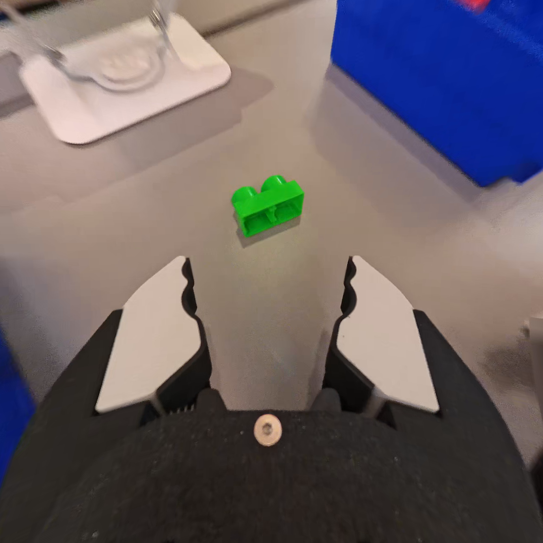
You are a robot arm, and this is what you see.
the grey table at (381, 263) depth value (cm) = 22.4
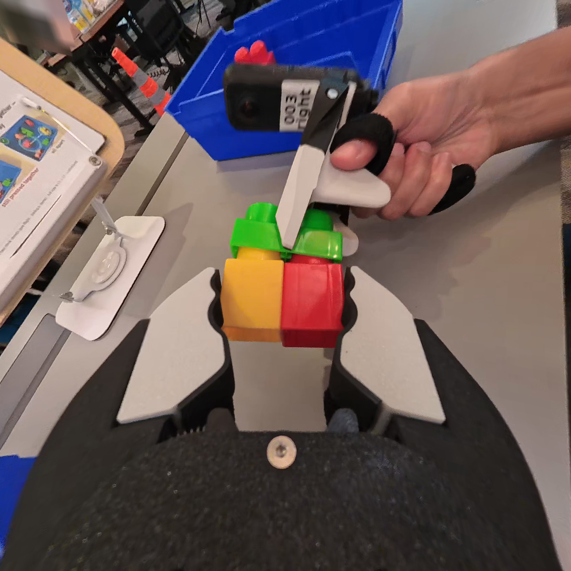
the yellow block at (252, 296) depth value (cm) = 11.9
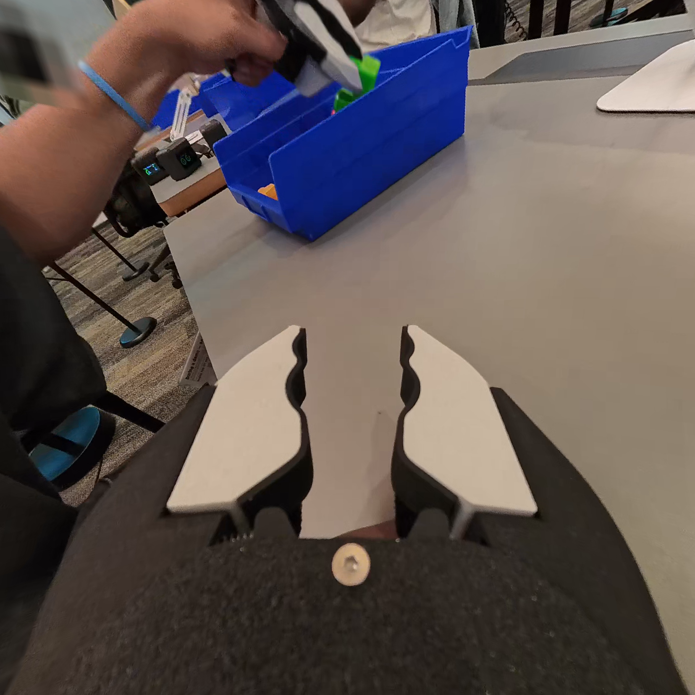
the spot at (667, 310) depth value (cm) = 17.3
